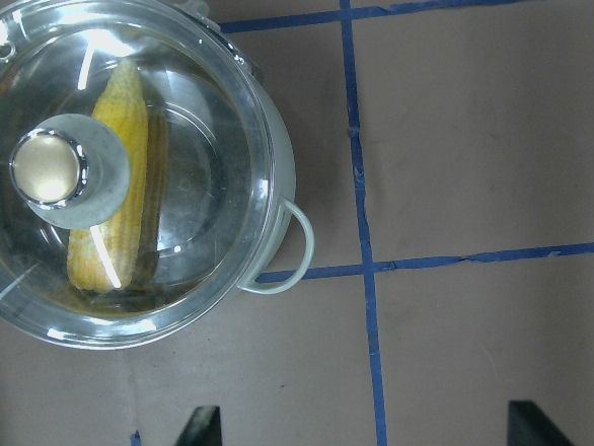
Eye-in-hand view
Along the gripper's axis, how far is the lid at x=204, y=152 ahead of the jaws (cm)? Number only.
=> 21.6
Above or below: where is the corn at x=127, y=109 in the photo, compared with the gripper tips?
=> above
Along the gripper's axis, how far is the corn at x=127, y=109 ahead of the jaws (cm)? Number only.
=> 20.8
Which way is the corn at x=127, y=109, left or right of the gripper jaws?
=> left
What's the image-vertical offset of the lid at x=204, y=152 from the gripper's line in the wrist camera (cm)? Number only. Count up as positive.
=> 10.4
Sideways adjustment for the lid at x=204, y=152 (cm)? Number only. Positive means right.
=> -10.7
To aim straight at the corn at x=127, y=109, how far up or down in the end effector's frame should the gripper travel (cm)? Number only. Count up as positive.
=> 13.5
